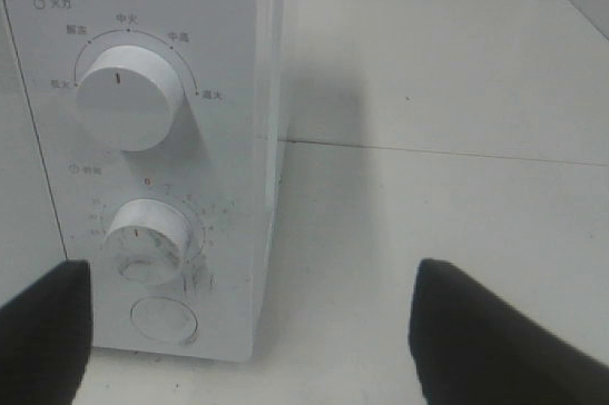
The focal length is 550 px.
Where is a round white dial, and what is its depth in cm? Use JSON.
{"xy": [131, 94], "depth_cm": 20.0}
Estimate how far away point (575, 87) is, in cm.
61.8
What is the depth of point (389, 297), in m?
0.37
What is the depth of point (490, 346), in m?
0.09
